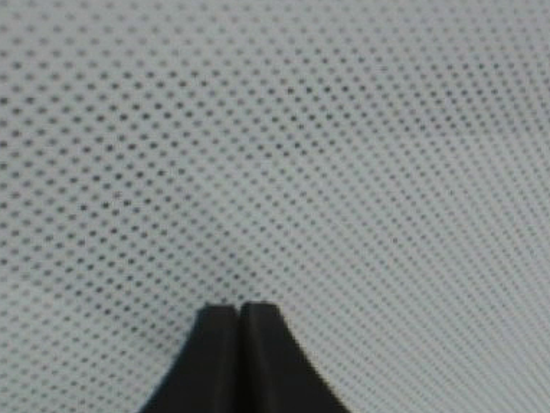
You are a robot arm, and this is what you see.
Distance of the spot at pixel <400, 180> relative to the spot at pixel <264, 125>?
(1) 4.1 cm
(2) 2.0 cm
(1)
Compute the depth of the spot at pixel <196, 209> in camera coordinates.
(1) 49.6 cm
(2) 28.3 cm
(3) 16.1 cm
(4) 9.2 cm
(3)
Please give distance of the spot at pixel <104, 130> from the spot at pixel <183, 140>.
1.8 cm
Need depth of the spot at pixel <264, 125> from the camera.
(1) 3.5 cm
(2) 7.5 cm
(3) 16.1 cm
(3)
Please determine whether the spot at pixel <183, 140> is closer to the camera than the spot at pixel <400, 180>.
(1) Yes
(2) No
(1)
